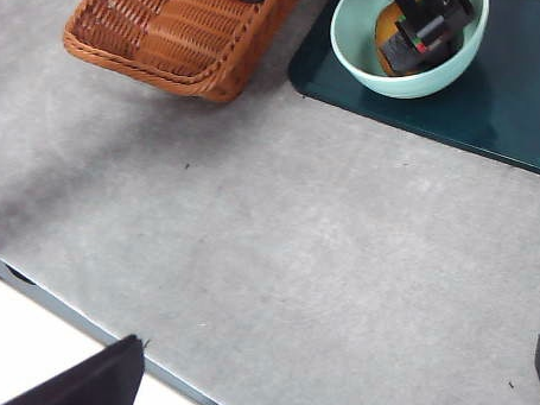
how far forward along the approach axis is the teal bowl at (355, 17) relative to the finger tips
roughly 35.8 cm
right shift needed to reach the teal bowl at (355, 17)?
yes
